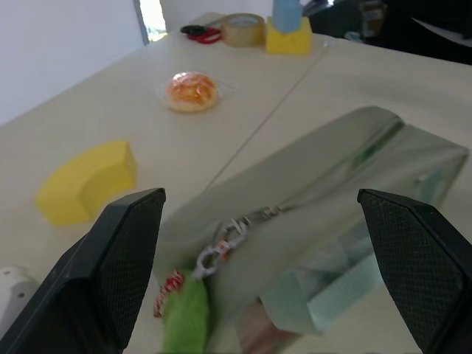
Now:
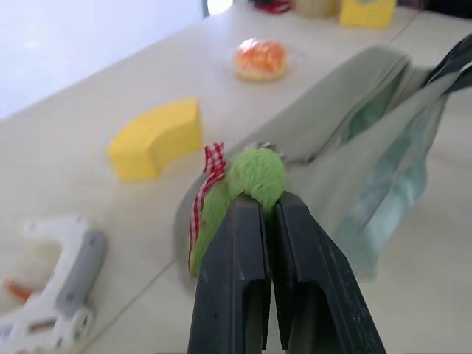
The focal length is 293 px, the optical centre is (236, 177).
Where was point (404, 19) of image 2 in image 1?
[320, 45]
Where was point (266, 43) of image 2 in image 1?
[194, 78]
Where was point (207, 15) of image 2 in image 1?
[147, 42]
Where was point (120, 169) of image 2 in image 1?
[51, 216]
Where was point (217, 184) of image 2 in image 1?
moved
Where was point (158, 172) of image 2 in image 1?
[91, 214]
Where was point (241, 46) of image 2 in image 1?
[173, 80]
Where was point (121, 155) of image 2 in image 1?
[50, 202]
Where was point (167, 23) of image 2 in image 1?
[104, 52]
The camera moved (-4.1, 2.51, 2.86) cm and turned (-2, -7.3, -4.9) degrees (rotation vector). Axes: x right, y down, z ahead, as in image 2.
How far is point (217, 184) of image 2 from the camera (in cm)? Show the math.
Match in image 1: it moved, so can't triangulate
Estimated depth: about 10.2 cm
